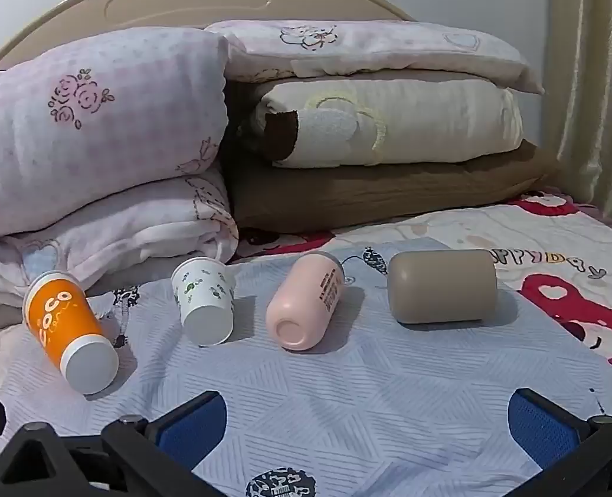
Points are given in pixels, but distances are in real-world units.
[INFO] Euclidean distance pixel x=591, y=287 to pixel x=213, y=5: 98.5 centimeters
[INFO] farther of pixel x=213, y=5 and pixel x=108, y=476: Pixel x=213, y=5
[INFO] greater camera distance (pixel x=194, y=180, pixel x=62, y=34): Pixel x=62, y=34
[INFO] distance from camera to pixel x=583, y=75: 104.4 centimeters
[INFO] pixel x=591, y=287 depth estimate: 54.0 centimeters
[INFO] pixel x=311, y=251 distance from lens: 66.3 centimeters
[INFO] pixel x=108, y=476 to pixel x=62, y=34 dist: 110.6 centimeters
